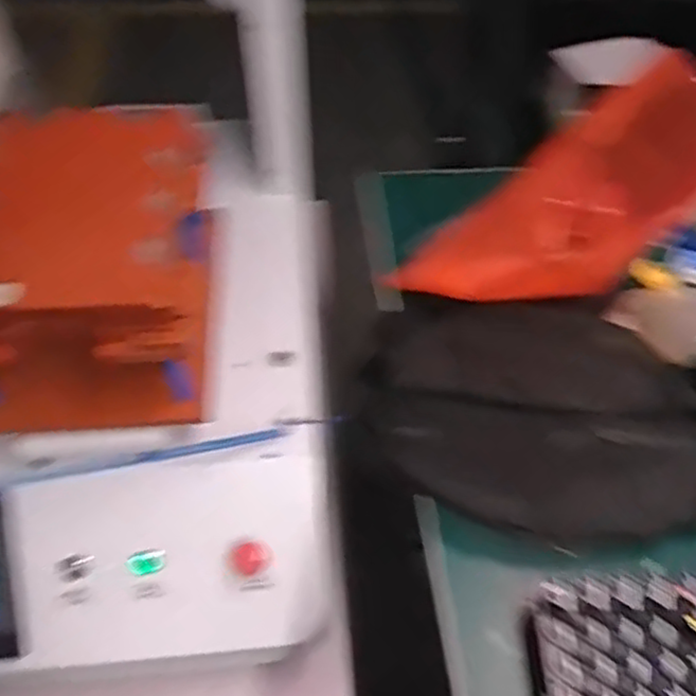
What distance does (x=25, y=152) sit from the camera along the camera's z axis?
664mm

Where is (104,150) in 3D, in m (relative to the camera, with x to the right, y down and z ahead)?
(-0.201, -0.162, 0.646)

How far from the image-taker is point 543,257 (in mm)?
511

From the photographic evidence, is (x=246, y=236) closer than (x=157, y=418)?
No

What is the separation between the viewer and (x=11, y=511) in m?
0.625

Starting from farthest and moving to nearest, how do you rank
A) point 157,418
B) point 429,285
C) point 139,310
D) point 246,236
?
point 246,236 > point 429,285 > point 157,418 > point 139,310

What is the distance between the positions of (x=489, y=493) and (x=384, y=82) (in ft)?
6.370

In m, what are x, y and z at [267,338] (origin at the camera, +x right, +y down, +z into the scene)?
(-0.078, -0.008, 0.733)

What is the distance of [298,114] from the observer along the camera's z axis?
859 millimetres

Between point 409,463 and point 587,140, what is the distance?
30.0cm

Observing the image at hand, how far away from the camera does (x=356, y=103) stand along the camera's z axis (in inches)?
93.07

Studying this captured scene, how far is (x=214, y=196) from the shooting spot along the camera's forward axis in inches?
31.58

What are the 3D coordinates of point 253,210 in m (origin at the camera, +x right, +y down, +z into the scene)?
(-0.102, -0.149, 0.835)

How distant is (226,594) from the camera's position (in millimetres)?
642

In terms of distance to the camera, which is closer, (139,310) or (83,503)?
(139,310)

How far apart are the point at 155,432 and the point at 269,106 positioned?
1.293ft

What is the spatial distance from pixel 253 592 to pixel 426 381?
0.788 ft

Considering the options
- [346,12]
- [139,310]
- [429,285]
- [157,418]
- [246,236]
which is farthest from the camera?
[346,12]

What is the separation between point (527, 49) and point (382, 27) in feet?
1.439

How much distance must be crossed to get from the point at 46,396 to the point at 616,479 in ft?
1.502

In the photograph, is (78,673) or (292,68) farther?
(292,68)

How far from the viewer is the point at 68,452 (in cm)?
62.7

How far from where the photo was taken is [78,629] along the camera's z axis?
0.636 metres
